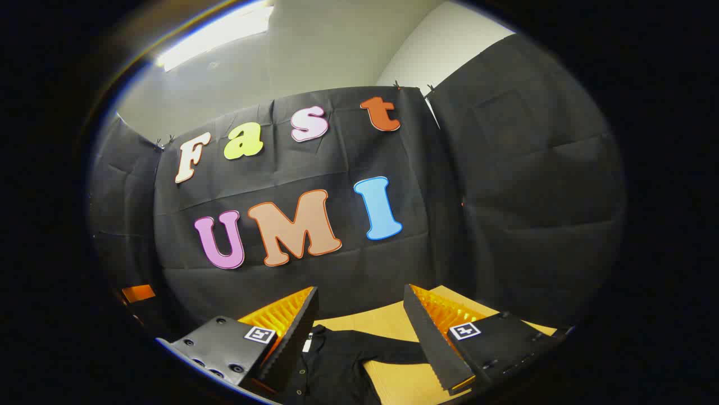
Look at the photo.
[request] In three-dimensional space, how far apart are pixel x=241, y=117 and pixel x=303, y=165 in cm? Tell me briefly.
[reply] Roughly 56.1 centimetres.
[request] How much extra distance from the camera does pixel x=303, y=165 have compared with the yellow table seen at x=394, y=326 in cm? Answer in a sentence.
[reply] It's 20.6 centimetres farther away.
[request] Less than 30 centimetres between the lens and pixel x=214, y=297? Return a boolean.
[reply] False
[request] How far away does pixel x=378, y=298 sit from the point where this was shot in cm? Tell me briefly.
[reply] About 78.2 centimetres.
[request] Can you tell if pixel x=241, y=117 is more than 40 centimetres away from the camera? Return a boolean.
[reply] True
[request] depth of pixel x=294, y=289
[cm] Tell me briefly.
[reply] 73.5 centimetres, roughly.
